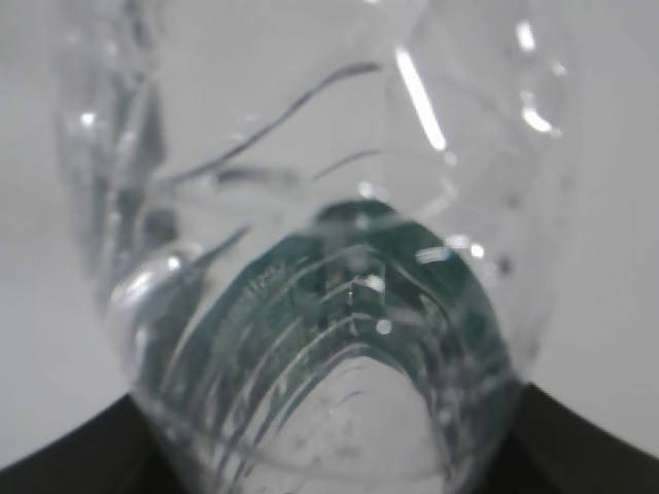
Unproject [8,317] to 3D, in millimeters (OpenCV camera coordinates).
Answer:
(-177, 49, 279)

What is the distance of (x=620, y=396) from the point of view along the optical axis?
0.848 feet

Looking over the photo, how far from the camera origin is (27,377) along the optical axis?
0.281m

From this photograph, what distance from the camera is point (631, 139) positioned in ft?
0.886

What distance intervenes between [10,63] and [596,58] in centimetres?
29.9

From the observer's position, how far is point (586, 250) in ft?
0.892

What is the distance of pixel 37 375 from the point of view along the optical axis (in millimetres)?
282

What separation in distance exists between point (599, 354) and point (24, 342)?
31.2 cm

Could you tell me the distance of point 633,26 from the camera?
273 millimetres

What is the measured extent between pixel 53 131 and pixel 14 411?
0.150 m

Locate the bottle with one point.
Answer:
(309,257)

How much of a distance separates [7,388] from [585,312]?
31.3cm

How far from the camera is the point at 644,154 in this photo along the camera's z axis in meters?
0.268

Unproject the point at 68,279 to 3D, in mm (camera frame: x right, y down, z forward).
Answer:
(-152, 29, 293)

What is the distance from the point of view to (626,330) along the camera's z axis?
0.262 m
